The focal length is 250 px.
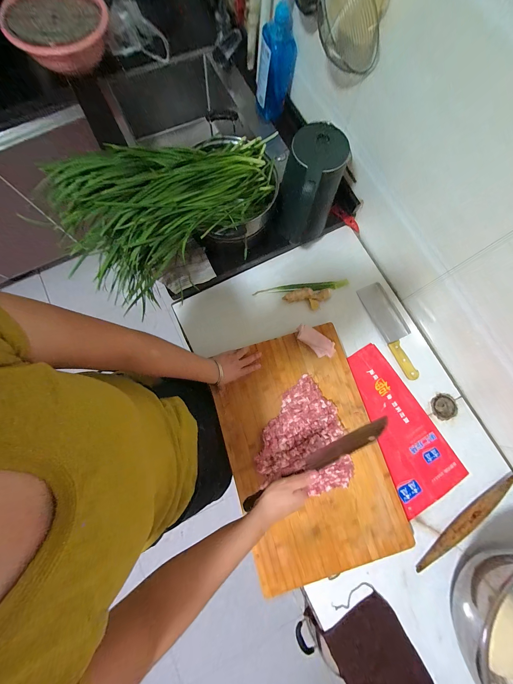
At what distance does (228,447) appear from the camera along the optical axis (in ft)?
2.105

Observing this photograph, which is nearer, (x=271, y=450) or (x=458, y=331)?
(x=271, y=450)

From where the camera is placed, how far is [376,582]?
59.4 centimetres

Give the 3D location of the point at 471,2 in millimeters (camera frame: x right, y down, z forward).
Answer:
(332, -522, 385)

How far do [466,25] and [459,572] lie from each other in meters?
1.074

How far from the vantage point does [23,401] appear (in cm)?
20.4

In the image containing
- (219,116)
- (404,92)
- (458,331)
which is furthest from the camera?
(458,331)

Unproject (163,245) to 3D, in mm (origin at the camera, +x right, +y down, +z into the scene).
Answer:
(-180, -188, 484)

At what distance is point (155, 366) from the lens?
1.431ft

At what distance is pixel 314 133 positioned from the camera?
514mm

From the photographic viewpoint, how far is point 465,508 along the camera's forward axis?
0.619 metres

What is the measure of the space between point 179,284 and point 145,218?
201 millimetres

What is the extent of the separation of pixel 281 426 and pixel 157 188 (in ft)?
1.912

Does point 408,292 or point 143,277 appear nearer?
point 143,277

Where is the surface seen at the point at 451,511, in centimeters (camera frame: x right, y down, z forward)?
(48.7, 42.3, 62.2)

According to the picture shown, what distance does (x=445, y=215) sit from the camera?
2.025ft

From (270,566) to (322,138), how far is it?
36.62 inches

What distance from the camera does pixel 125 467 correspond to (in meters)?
0.268

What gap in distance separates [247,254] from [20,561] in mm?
631

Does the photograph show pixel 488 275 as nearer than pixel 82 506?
No

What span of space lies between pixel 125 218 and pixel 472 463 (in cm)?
98.2

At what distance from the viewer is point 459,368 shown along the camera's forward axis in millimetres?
709

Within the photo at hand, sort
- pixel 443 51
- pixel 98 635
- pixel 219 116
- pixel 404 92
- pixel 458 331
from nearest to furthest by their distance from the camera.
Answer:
pixel 98 635 → pixel 443 51 → pixel 404 92 → pixel 219 116 → pixel 458 331
